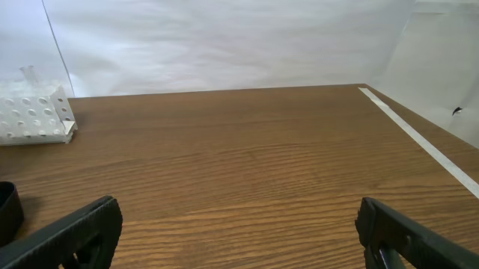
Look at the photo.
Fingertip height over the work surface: 170 millimeters
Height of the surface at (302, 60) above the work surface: 71 millimeters
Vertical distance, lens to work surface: 248 millimeters
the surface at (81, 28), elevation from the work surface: 148 millimeters
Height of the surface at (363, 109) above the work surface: 0 millimeters
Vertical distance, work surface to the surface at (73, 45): 115 millimeters
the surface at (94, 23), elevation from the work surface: 158 millimeters
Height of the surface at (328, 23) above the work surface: 162 millimeters
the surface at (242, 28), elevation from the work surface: 148 millimeters
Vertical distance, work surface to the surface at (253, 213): 0 millimeters
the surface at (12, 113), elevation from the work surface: 58 millimeters
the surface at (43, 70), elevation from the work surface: 66 millimeters
